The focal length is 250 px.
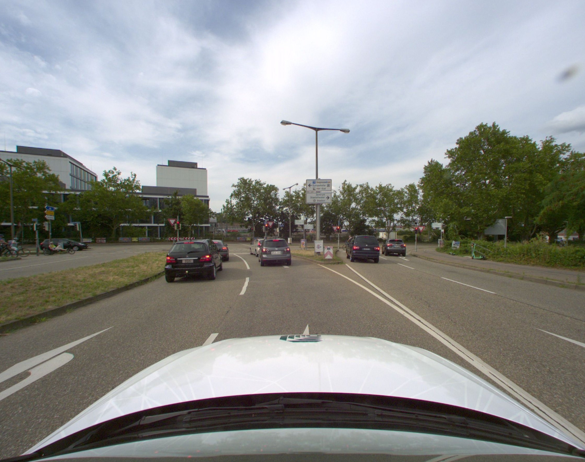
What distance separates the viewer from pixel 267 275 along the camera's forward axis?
10965 millimetres

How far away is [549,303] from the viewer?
19.5 feet

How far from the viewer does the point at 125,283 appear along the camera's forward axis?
8748 mm

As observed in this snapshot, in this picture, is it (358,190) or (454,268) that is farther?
(358,190)

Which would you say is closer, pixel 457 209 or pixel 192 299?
pixel 192 299

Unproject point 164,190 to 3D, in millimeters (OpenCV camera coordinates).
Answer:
(-33969, -10628, 68264)

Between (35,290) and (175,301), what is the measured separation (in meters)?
3.92

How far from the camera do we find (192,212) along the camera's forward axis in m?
49.8

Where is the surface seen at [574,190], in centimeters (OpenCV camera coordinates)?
(1114, -157, 981)

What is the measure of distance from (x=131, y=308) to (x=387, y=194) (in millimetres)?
65262

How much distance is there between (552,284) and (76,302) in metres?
14.7

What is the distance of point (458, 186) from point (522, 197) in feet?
29.8

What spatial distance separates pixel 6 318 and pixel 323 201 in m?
16.3

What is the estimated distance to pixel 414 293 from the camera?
6969 mm

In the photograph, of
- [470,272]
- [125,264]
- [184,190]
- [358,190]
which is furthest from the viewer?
[184,190]

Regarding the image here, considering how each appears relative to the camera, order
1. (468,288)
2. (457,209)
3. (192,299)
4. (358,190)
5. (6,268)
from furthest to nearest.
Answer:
1. (358,190)
2. (457,209)
3. (6,268)
4. (468,288)
5. (192,299)

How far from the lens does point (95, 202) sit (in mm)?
40036

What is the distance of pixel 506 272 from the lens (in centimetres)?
1093

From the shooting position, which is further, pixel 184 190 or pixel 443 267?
pixel 184 190

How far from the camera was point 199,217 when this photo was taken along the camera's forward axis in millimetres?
49209

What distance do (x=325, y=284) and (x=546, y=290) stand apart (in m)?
6.75

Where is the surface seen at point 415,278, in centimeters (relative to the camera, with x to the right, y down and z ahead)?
(479, 182, 965)

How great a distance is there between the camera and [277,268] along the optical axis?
13151 mm
